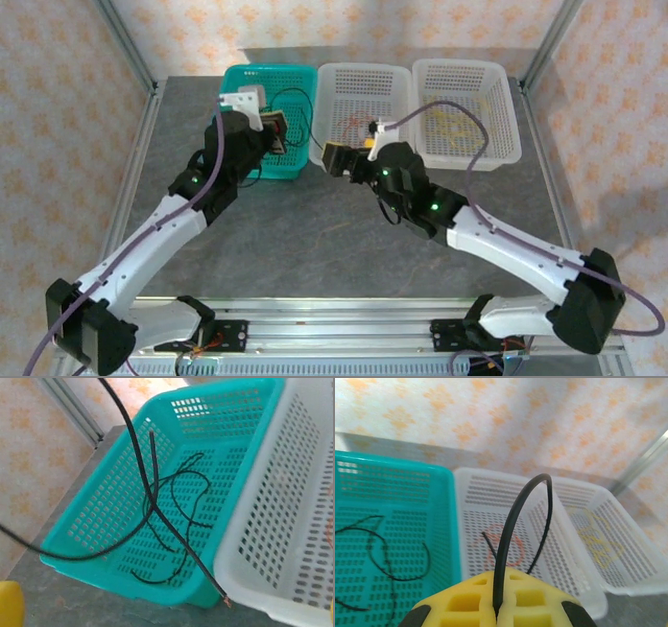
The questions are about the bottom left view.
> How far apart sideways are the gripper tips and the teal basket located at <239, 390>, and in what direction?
Best guess: 4 inches to the right.
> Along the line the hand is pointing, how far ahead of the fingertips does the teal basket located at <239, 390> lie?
About 17 inches, forward only.
